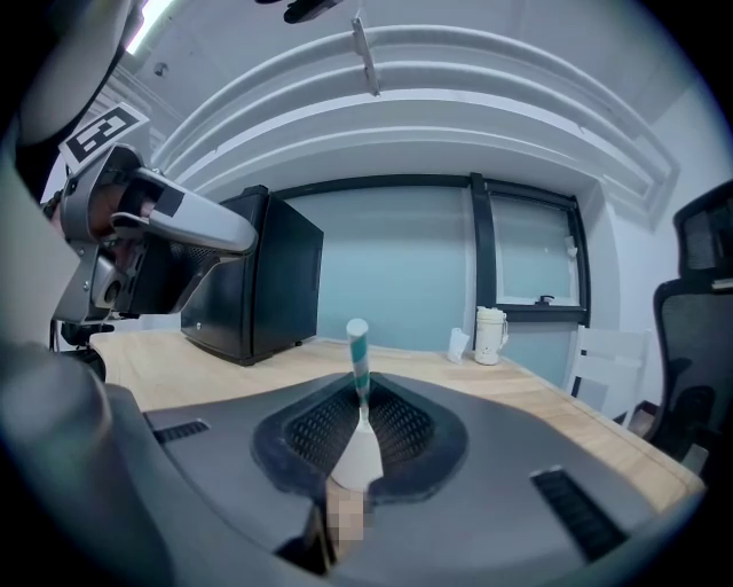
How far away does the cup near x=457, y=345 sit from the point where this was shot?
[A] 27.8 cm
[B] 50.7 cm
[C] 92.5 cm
B
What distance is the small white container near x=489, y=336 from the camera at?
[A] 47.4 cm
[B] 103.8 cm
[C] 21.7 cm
A
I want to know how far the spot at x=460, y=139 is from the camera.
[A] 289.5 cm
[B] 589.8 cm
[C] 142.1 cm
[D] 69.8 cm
D
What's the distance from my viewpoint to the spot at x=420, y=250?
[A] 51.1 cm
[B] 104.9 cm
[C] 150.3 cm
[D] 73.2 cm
B
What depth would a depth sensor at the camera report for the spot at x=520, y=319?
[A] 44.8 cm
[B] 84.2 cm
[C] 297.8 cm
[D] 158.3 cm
B
